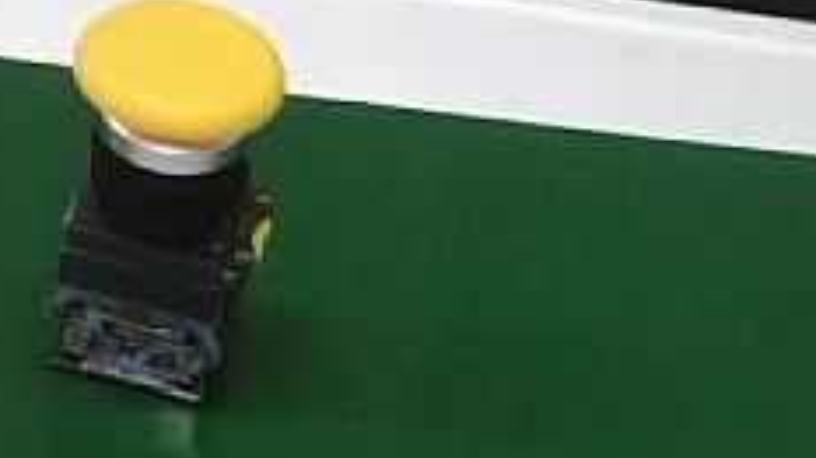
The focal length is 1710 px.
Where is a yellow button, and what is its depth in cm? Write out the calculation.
Pixel: (176, 68)
Opposite edges: (81, 39), (277, 104)
Apparent span = √((277 - 81)² + (104 - 39)²) = 206 px
Physical span ≈ 3.5 cm
Distance = focal length · physical span / apparent span = 1710 · 3.5 / 206 = 29.1 cm
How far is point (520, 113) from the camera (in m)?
0.564
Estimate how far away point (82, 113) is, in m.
0.411
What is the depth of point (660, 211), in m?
0.426
